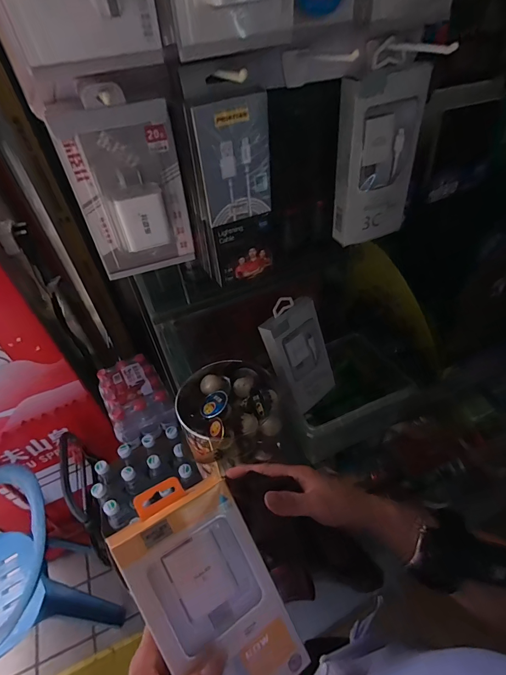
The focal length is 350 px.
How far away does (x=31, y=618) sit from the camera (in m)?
1.00

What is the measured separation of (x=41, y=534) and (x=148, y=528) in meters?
0.93

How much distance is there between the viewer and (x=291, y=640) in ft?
0.90

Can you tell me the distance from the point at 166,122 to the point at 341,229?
0.26m

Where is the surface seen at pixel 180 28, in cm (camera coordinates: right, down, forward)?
(-4.8, -20.4, 26.5)

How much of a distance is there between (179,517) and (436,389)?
0.54 meters

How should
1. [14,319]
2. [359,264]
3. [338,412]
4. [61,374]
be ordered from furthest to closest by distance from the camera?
[61,374]
[14,319]
[359,264]
[338,412]

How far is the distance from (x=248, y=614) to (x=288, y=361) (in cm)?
34.5

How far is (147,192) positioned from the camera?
312mm

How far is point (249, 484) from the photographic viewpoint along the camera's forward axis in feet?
1.18

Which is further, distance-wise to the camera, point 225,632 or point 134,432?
point 134,432

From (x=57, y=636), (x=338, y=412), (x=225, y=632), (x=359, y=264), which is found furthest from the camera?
(x=57, y=636)

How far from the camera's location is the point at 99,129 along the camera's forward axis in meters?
0.29

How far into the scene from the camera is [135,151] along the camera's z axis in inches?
12.13

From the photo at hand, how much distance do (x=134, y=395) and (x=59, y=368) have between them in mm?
290

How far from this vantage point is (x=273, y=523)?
1.159ft

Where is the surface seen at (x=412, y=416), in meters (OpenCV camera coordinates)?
(0.323, 0.164, 0.701)

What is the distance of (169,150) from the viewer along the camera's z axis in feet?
1.04

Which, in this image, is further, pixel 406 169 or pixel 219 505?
pixel 406 169

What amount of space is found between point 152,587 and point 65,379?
1044mm

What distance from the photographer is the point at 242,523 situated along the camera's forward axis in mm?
286

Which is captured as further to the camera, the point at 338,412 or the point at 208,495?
the point at 338,412

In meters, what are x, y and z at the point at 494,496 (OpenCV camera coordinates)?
(0.845, 0.561, 1.173)
